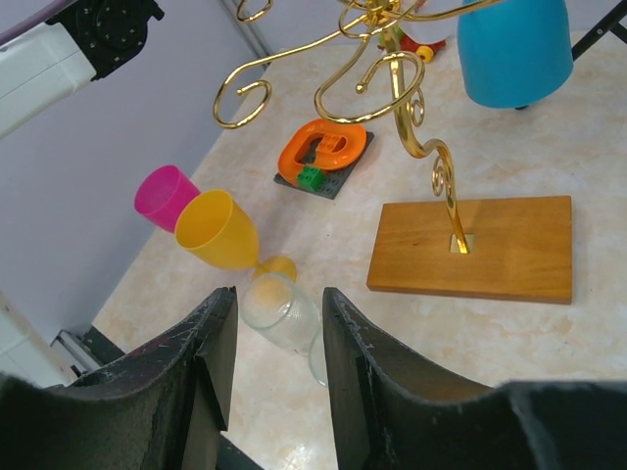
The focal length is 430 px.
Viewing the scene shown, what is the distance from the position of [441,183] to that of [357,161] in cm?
25.9

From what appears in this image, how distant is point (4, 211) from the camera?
649 mm

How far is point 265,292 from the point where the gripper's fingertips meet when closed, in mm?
318

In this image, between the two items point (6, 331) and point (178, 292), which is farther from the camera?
point (178, 292)

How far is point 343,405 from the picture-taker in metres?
0.10

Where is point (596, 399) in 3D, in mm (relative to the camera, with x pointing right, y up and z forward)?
(22, -13, 34)

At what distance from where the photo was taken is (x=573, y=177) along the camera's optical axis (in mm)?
501

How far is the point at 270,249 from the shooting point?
2.124 feet

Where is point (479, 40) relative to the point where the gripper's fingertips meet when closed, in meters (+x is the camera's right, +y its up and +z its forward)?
(0.138, 0.169, 0.179)

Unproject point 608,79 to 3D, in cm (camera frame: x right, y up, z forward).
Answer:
(36.8, 19.4, 54.8)

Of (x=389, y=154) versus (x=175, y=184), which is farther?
(x=389, y=154)

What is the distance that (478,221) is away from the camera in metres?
0.50

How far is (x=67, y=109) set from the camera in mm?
687

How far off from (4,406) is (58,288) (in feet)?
2.77

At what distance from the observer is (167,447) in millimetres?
61

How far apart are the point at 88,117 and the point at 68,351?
41.8 centimetres

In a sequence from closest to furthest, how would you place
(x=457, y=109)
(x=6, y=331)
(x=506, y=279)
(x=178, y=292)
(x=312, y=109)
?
(x=6, y=331)
(x=506, y=279)
(x=457, y=109)
(x=178, y=292)
(x=312, y=109)

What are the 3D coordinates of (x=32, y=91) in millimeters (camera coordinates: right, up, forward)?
(-229, 117, 331)

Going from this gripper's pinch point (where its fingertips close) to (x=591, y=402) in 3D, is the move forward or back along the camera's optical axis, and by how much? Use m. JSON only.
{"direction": "back", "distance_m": 0.114}

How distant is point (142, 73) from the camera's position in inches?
30.51

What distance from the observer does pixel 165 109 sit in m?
0.83

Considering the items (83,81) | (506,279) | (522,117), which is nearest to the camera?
(83,81)

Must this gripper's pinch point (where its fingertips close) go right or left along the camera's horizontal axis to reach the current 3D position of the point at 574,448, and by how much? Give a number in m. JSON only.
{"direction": "right", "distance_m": 0.032}

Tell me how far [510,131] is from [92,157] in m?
0.68

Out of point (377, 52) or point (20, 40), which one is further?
point (377, 52)

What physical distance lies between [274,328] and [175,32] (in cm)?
65.4

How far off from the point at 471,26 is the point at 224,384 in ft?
1.06
